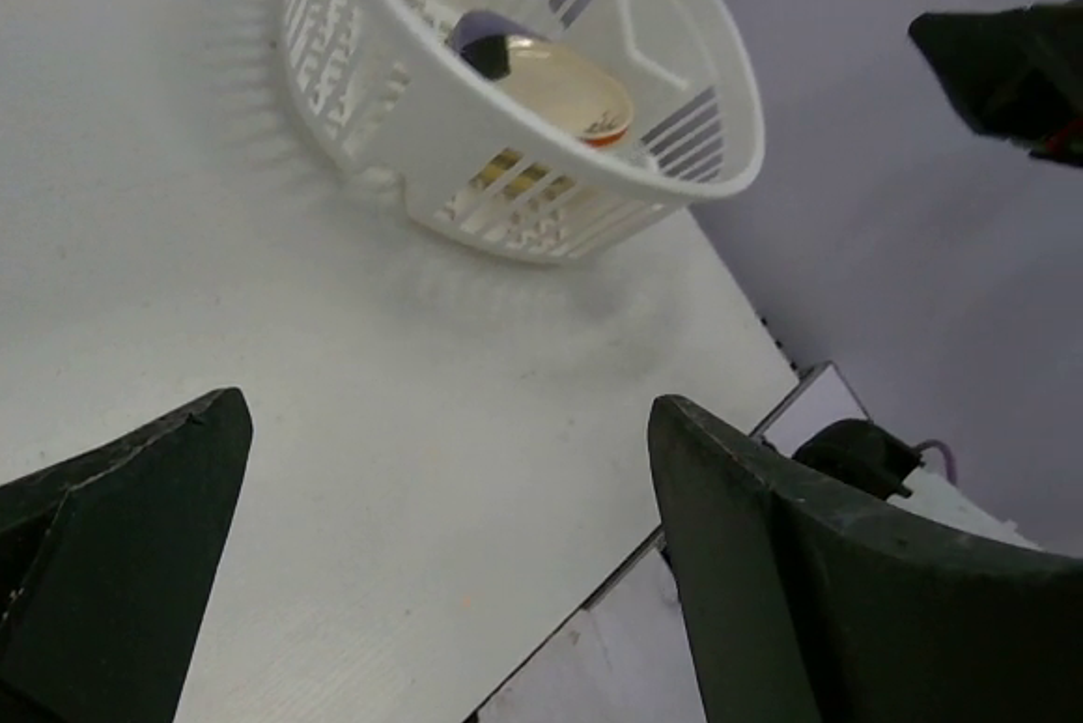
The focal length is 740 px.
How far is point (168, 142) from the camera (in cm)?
48.5
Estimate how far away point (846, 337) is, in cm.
80.8
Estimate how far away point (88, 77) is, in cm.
47.0
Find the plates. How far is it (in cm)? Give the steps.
Pixel: (546, 81)
Opposite edges: (509, 57), (630, 124)
Size in pixels = √((630 − 509)² + (124 − 57)²) = 138 px
Real size ≈ 12.2 cm
Depth = focal length × real size / size in pixels = 740 × 12.2 / 138 = 65.4 cm
